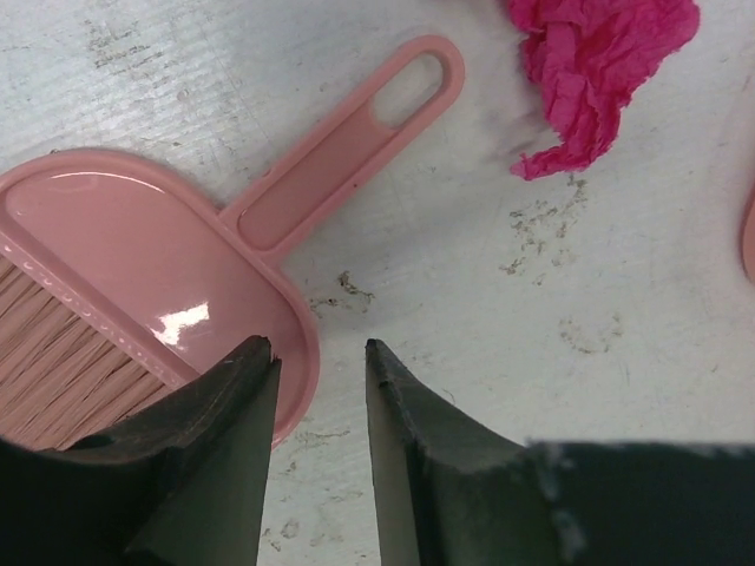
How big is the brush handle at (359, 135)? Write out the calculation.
True size ≈ 8.2 cm
Edge pixels: (244, 242), (455, 48)
Size in pixels = √((455 − 244)² + (242 − 48)²) = 287 px
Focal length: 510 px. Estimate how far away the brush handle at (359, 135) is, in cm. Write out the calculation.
Distance = focal length × true size ÷ size in pixels = 510 × 8.2 ÷ 287 = 14.6 cm
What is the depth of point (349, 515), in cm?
20.9
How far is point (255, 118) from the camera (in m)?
0.15
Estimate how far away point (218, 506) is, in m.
0.08
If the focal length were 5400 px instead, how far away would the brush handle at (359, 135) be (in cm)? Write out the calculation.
Distance = focal length × true size ÷ size in pixels = 5400 × 8.2 ÷ 287 = 154.3 cm
